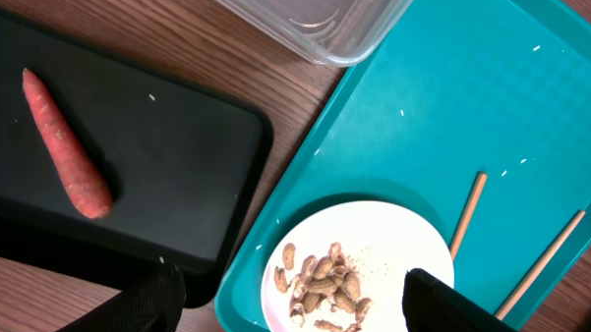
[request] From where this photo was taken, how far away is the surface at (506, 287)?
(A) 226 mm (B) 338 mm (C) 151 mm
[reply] B
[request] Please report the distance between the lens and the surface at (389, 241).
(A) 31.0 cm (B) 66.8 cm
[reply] A
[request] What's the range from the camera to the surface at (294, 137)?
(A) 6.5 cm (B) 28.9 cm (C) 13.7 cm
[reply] B
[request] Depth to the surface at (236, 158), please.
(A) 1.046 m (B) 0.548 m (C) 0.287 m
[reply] C
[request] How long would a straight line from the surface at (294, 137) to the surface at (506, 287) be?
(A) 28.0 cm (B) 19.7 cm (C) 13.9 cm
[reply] A
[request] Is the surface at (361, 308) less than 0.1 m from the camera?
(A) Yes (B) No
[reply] B
